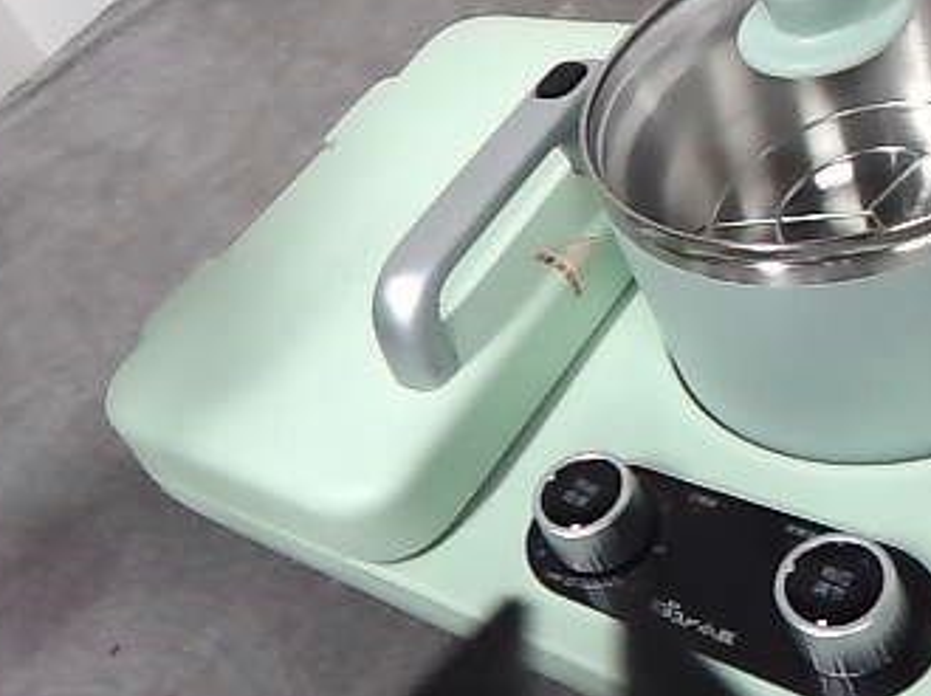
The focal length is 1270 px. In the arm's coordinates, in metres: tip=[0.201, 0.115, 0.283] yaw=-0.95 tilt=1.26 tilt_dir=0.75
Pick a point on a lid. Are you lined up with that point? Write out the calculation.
Lid: pixel (861, 83)
Where the gripper would land if lowered vertically: below the picture
Gap right in the picture ≈ 0.050 m
Gap up in the picture ≈ 0.240 m
Picture right, in the arm's axes = (cos(yaw), sin(yaw)) = (cos(-0.95), sin(-0.95)) = (0.582, -0.813)
Picture up, in the arm's axes = (-sin(yaw), cos(yaw)) = (0.813, 0.582)
Move = gap right × picture right + gap up × picture up = 0.050 × (0.582, -0.813) + 0.240 × (0.813, 0.582) = (0.224, 0.099) m
Target = tip + move = (0.201, 0.115) + (0.224, 0.099) = (0.425, 0.214) m
Length of the move = √(0.224² + 0.099²) = 0.245 m
Lined up (within 0.02 m)? 0.245 ≥ 0.02, so no
